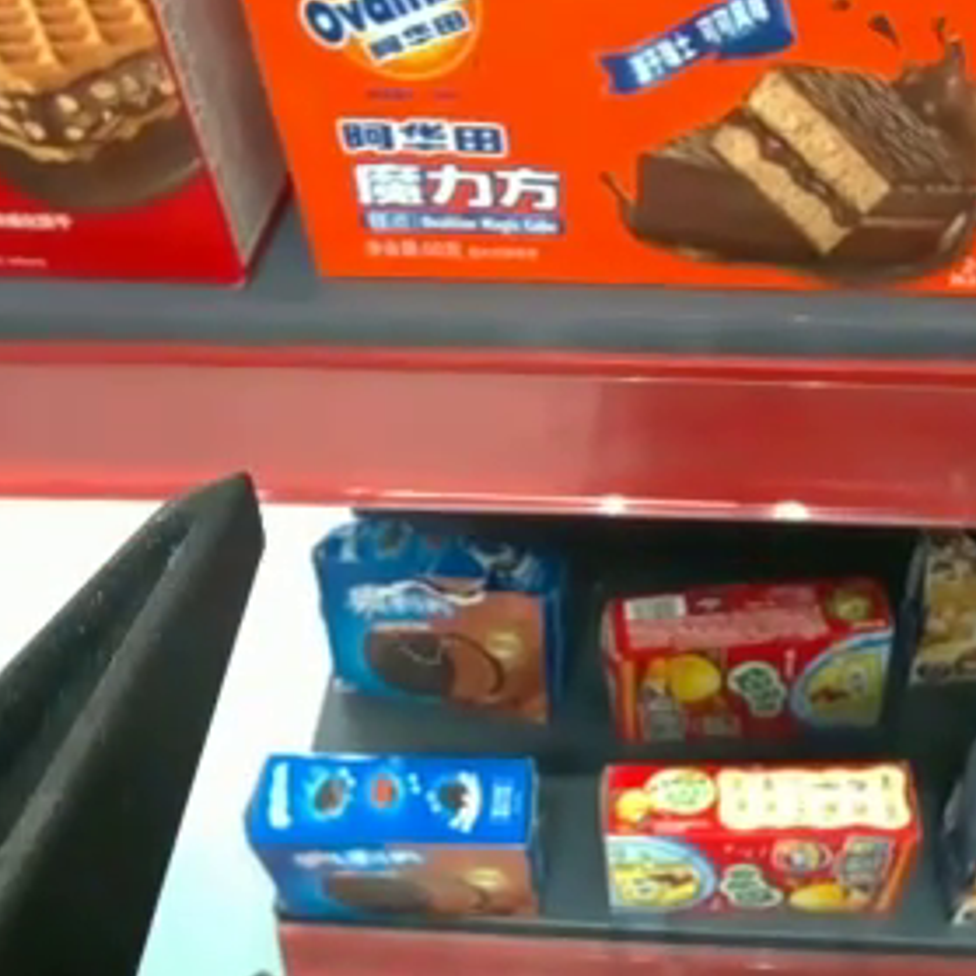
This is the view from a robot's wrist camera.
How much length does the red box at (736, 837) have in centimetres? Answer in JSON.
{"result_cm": 15.7}

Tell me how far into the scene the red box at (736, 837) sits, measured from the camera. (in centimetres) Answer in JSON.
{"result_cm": 57.6}

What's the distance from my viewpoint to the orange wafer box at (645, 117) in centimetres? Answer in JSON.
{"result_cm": 26.7}

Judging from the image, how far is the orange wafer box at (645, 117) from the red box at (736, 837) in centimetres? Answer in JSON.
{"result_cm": 39.3}

